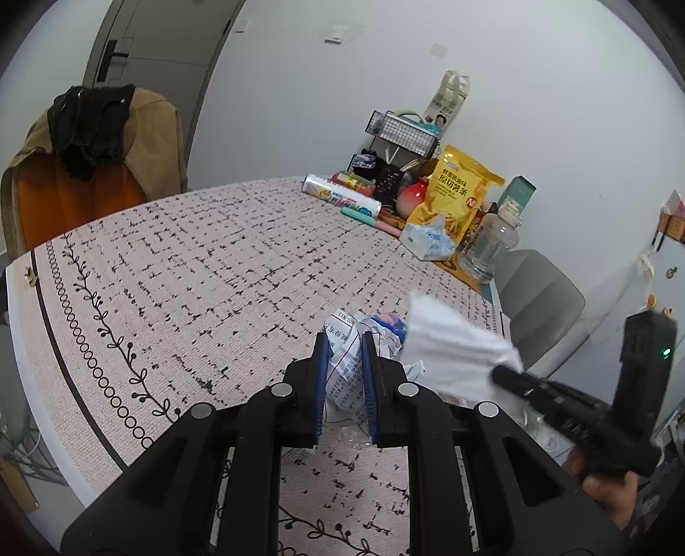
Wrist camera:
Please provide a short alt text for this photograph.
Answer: A black gripper reaches over a patterned table with assorted household items at its far side.
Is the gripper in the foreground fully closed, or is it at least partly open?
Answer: Partly open.
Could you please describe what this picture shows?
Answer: The picture shows a black two-fingered gripper at crumpled printed material on a table with a patterned covering, with a white item and another black device to the right, a yellow bag and other items at the far side, and a chair draped with clothing near a grey door.
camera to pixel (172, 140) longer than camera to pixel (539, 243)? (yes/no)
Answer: No.
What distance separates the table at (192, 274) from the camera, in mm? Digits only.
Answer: 279
